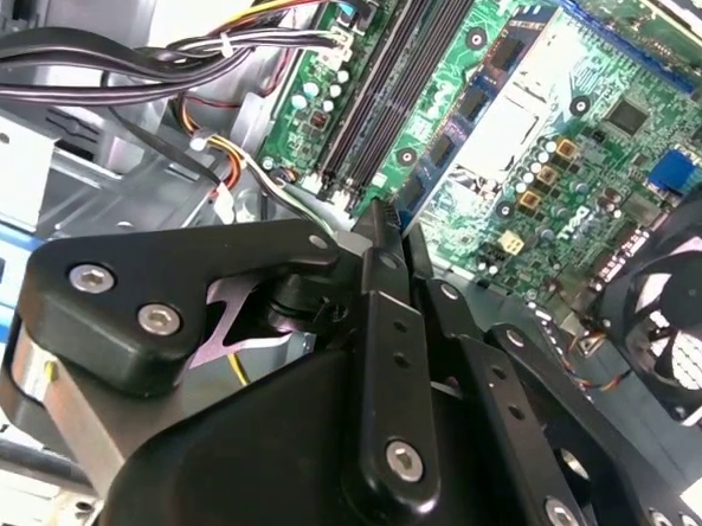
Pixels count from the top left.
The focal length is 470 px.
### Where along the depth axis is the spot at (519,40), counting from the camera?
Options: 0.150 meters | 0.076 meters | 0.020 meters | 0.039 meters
0.150 meters

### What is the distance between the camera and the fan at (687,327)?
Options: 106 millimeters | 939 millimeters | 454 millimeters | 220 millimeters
220 millimeters

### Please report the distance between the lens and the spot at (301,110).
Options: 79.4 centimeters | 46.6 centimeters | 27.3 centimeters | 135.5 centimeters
27.3 centimeters

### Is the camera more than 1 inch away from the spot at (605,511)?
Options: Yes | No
Yes

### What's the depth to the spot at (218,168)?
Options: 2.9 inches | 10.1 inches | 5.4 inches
10.1 inches

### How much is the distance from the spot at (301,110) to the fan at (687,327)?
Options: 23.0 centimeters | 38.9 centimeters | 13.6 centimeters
23.0 centimeters

